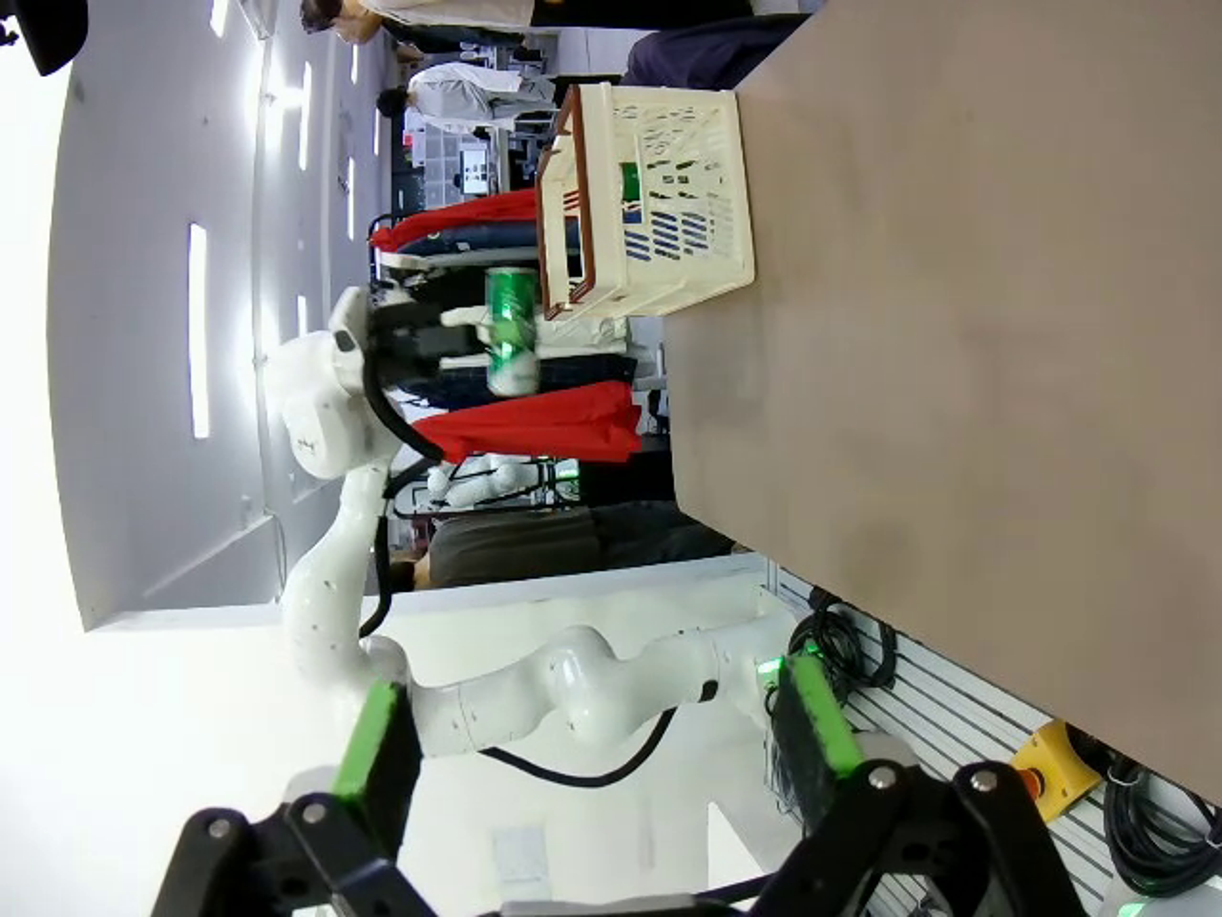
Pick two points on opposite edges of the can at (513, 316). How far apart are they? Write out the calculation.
Actual span ≈ 13.6 cm
Edge pixels: (513, 268), (513, 396)
Span in pixels = 396 − 268 = 128 px
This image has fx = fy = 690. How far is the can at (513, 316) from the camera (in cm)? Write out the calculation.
Depth = focal length × actual span / span in pixels = 690 × 13.6 / 128 = 73.3 cm
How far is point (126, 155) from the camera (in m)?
2.058
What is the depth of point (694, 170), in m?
0.756
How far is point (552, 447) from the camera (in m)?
2.076
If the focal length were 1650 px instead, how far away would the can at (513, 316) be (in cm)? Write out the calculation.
Depth = focal length × actual span / span in pixels = 1650 × 13.6 / 128 = 175.3 cm
